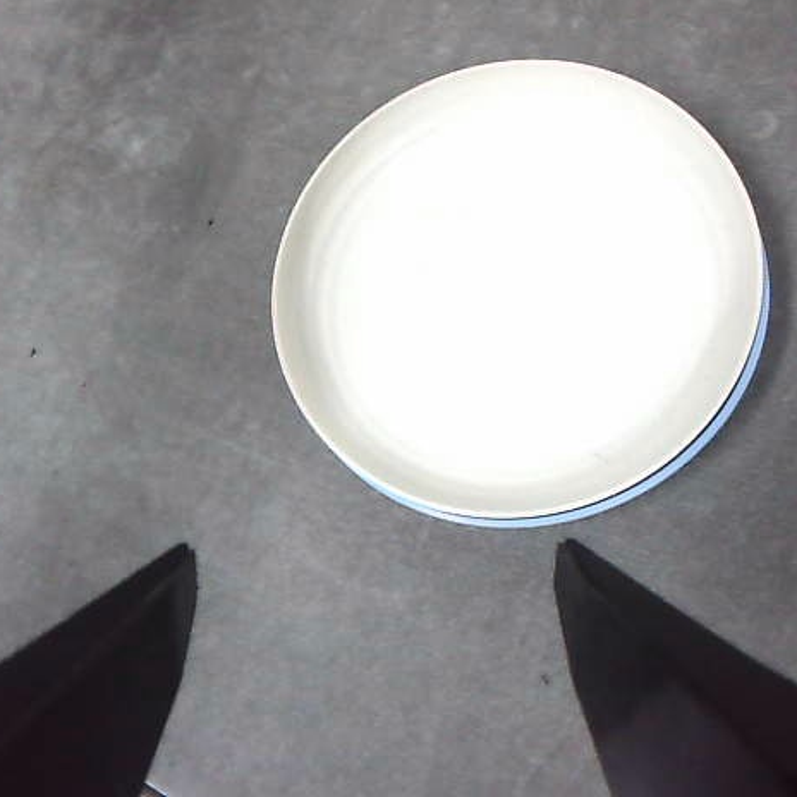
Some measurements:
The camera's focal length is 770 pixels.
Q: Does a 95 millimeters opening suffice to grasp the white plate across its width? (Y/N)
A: N
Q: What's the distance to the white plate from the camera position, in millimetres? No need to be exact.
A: 354
